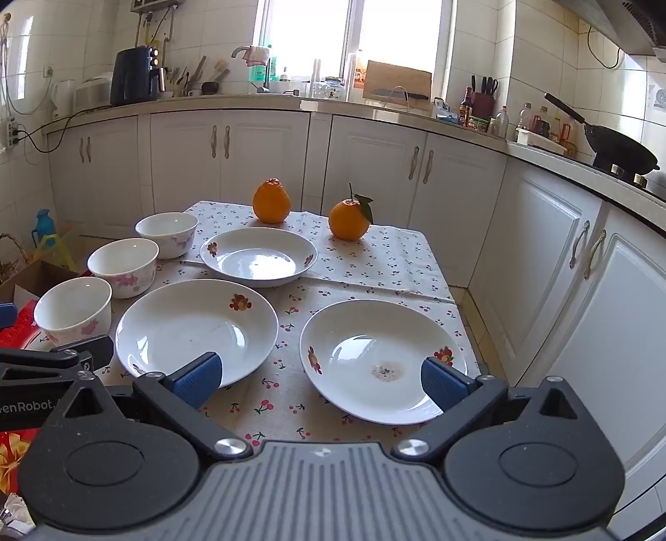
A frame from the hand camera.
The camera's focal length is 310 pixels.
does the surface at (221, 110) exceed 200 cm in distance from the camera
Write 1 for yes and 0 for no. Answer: 0
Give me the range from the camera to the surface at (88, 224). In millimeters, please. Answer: roughly 1427 mm
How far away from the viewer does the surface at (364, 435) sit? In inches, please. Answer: roughly 10.0 in
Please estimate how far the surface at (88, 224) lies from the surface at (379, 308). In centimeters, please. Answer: roughly 183.5 cm
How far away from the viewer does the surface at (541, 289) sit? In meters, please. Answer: roughly 0.801 m
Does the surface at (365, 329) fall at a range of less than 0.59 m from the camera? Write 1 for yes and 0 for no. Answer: 1
